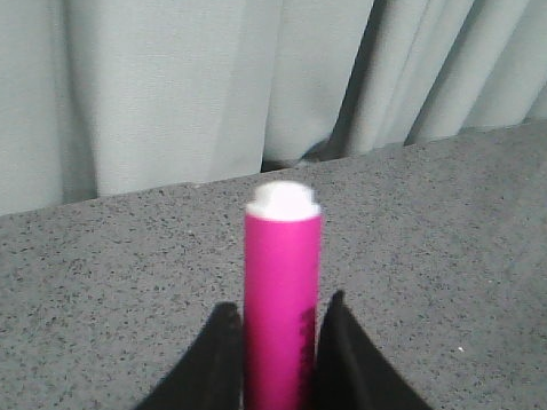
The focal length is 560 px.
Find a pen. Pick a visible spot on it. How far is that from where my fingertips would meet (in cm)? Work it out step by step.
Where the fingertips would meet: pixel (282, 345), depth ~ 11.6 cm
Pen: pixel (282, 277), depth ~ 9.5 cm
Ahead = object depth - fingertip depth = 9.5 - 11.6 = -2.1 cm
Right of the fingertips ~ 0.0 cm
Down from the fingertips ~ -1.7 cm
Total distance = sqrt(ahead**2 + right**2 + down**2) = sqrt((-2.1)**2 + 0.0**2 + (-1.7)**2) = 2.7 cm
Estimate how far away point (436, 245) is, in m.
0.417
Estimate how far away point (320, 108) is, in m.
0.461
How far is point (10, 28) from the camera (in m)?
0.269
